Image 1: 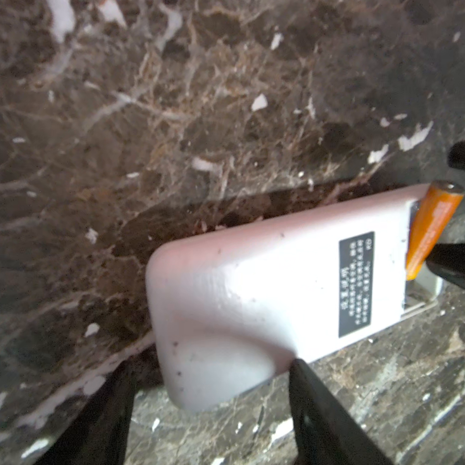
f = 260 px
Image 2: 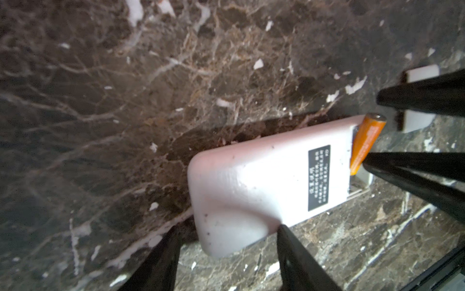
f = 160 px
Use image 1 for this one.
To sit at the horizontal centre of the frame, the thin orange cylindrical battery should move left.
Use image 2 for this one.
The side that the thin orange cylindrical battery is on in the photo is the right.
